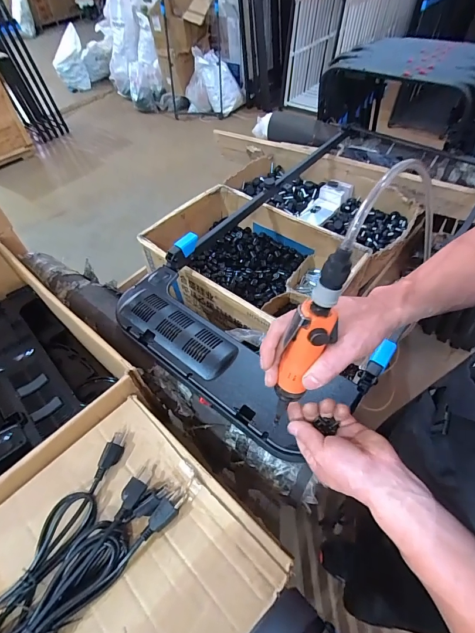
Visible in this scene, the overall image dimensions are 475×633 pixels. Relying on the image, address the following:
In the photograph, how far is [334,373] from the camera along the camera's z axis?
0.353 meters

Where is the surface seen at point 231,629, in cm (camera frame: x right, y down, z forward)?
(-0.6, 34.3, 37.4)

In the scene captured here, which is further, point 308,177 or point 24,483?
point 308,177

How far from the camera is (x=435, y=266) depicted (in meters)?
0.388

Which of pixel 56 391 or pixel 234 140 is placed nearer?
pixel 56 391

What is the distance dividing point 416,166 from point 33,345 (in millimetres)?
1153

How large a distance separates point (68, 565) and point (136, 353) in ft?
1.161

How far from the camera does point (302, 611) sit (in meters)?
0.311

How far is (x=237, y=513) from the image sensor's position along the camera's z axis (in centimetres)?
44.0

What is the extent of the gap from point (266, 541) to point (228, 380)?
0.230m

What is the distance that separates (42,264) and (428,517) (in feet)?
2.955

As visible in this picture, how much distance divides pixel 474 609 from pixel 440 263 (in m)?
0.331

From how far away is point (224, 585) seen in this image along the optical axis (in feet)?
1.315

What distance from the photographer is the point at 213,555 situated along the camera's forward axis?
420 mm

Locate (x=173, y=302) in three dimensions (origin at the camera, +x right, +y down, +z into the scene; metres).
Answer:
(-0.126, -0.029, 0.670)

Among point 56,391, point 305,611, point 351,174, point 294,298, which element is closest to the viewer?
point 305,611

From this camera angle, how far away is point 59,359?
77.0 centimetres

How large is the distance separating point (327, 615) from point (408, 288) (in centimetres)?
117.4

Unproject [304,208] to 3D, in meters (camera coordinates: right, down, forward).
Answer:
(0.221, -0.358, 1.111)

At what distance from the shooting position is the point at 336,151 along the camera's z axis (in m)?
1.178

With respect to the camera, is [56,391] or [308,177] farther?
[308,177]

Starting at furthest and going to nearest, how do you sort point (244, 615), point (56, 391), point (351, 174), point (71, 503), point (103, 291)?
point (351, 174)
point (103, 291)
point (56, 391)
point (71, 503)
point (244, 615)

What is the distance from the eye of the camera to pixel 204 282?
0.783 meters
